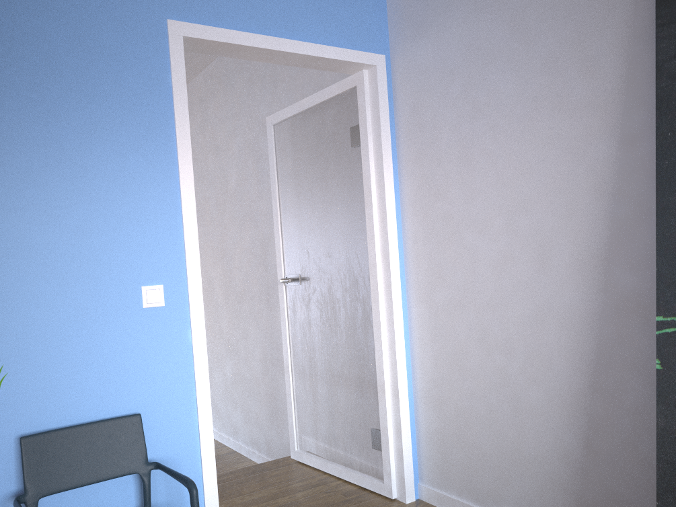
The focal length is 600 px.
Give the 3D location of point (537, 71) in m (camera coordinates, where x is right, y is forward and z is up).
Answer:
(0.72, 2.18, 0.65)

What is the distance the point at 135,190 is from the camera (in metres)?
2.20

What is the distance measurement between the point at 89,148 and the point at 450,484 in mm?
2052

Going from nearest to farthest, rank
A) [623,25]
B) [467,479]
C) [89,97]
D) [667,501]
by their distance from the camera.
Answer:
[667,501] → [623,25] → [89,97] → [467,479]

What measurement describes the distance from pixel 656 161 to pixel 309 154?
6.26 feet

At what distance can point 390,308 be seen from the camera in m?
2.82

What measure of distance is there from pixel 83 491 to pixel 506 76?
7.08ft

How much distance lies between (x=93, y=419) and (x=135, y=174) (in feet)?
2.94

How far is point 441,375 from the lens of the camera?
2.67 meters

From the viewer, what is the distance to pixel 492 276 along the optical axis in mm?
2398

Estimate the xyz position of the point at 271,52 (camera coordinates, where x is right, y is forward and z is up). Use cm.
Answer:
(-28, 256, 85)

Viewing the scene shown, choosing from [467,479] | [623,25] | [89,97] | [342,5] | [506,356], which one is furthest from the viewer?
[342,5]

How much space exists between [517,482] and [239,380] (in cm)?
275

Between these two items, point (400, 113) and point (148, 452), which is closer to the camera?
point (148, 452)

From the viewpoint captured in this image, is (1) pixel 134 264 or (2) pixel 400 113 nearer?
(1) pixel 134 264

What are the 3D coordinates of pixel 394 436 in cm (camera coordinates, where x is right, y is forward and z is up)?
(27, 283, -88)

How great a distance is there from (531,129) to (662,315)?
85 centimetres

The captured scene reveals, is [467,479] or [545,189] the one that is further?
[467,479]

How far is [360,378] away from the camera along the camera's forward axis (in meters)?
3.00

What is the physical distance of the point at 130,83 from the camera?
2218 mm

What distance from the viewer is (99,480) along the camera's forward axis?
1.99 metres

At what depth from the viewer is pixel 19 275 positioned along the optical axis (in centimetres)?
198

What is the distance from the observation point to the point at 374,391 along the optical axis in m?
2.92
